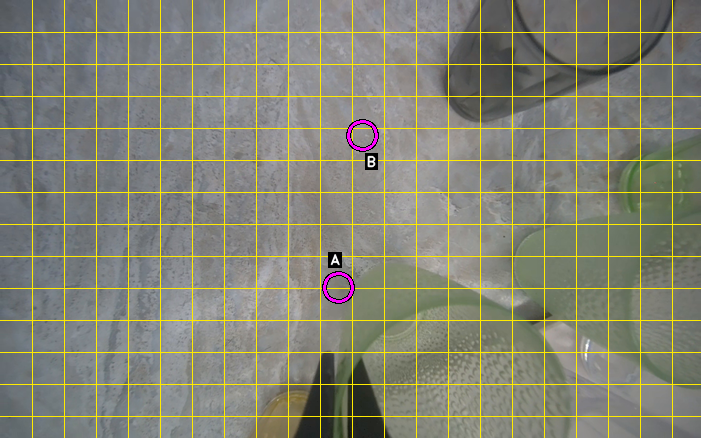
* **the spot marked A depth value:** 7in.
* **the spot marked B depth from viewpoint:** 7in.
